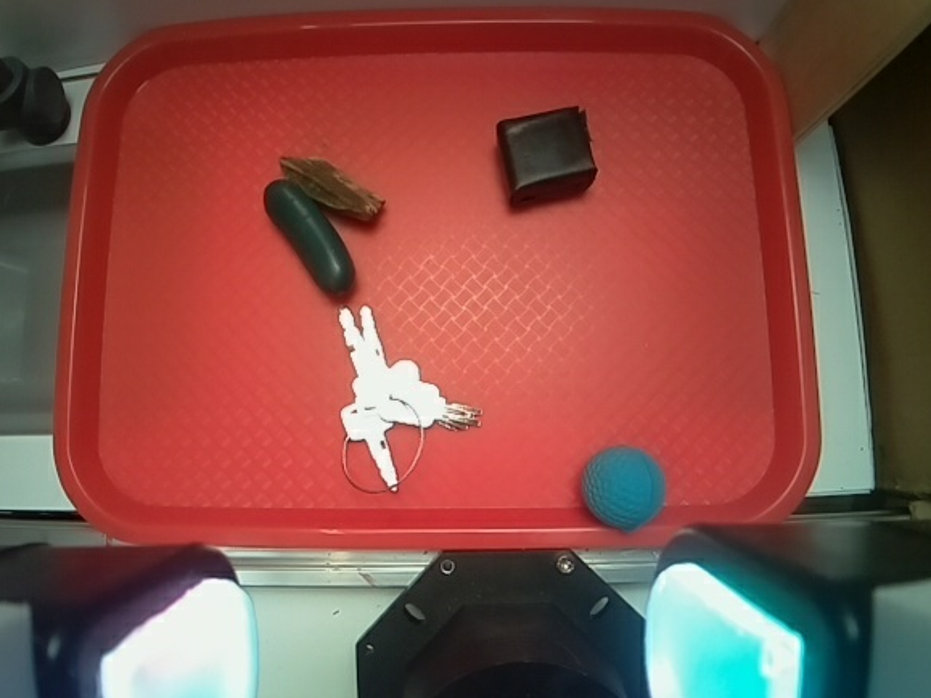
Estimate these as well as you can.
(1) How wide is the dimpled blue ball where the fingers would close on it? (Unit: cm) Round it.
Solution: 4
(2) distance camera the dimpled blue ball
(Unit: cm) Round it.
Solution: 27
